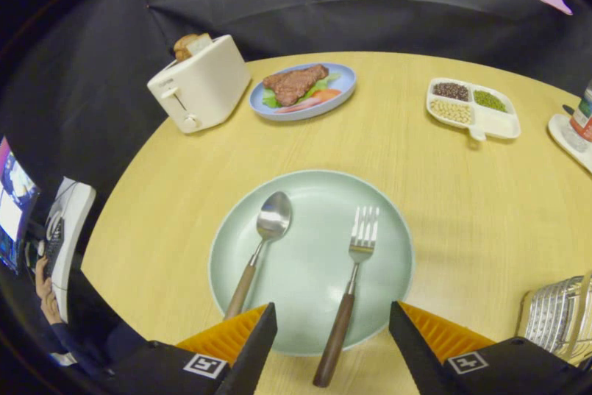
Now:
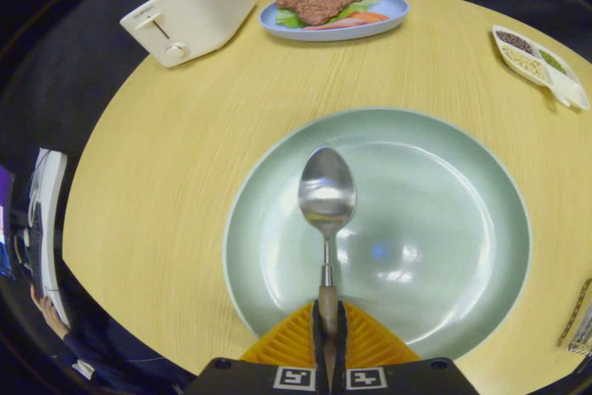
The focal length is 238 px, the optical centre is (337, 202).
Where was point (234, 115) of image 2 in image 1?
[229, 176]
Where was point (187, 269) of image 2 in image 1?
[188, 271]
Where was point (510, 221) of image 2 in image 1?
[401, 237]
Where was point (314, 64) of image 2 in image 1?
[283, 140]
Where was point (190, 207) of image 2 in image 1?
[196, 232]
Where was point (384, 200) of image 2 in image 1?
[311, 228]
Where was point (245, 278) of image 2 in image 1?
[221, 272]
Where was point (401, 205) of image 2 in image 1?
[321, 231]
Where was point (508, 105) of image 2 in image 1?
[426, 152]
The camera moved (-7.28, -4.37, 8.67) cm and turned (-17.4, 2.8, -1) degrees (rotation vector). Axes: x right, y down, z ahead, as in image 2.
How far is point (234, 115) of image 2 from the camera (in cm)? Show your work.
In image 1: (229, 176)
Lens distortion: too large to triangulate
Estimated depth ~ 19.7 cm
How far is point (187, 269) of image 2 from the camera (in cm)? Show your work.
In image 1: (188, 271)
Lens distortion: too large to triangulate
Estimated depth ~ 16.0 cm
